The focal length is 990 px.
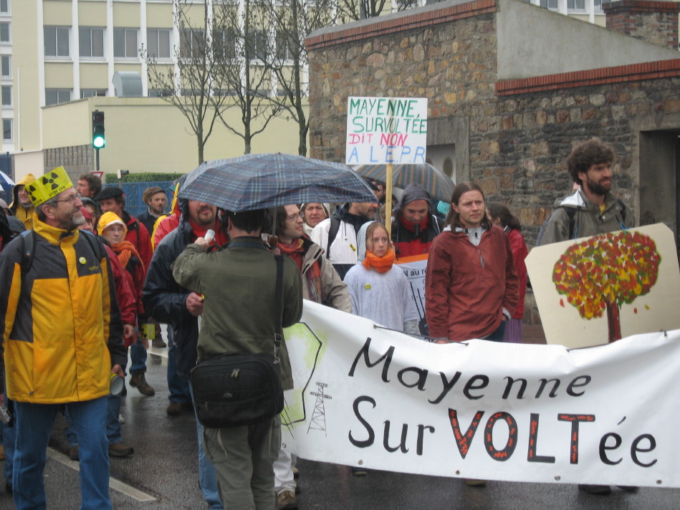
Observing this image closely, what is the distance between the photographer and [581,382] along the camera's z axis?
5555mm

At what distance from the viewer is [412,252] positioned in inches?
329

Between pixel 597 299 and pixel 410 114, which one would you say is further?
pixel 410 114

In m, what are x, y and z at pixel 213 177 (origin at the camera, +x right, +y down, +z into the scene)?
(-0.58, -0.35, 4.57)

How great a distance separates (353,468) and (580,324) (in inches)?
72.8

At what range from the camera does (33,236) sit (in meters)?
5.15

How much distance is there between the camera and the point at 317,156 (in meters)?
19.2

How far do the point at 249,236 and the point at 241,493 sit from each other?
1171mm

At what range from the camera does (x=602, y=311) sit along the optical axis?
6.13 meters

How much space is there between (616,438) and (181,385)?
168 inches

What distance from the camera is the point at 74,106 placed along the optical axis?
44.3 meters

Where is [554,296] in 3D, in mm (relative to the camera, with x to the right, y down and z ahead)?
(1331, 260, 6149)

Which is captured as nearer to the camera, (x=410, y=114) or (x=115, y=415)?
(x=115, y=415)

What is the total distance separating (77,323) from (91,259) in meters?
0.35

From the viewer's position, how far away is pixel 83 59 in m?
60.3

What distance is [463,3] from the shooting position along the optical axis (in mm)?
15383

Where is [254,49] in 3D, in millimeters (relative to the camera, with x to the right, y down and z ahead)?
(-2925, -7066, 34061)

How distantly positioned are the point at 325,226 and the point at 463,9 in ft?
26.1

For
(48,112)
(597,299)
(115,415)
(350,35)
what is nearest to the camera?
(597,299)

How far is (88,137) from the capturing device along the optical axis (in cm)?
4303

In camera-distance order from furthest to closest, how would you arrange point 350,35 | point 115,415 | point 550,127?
point 350,35
point 550,127
point 115,415

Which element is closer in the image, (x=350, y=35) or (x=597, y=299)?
(x=597, y=299)

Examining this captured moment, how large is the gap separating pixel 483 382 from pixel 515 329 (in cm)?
190
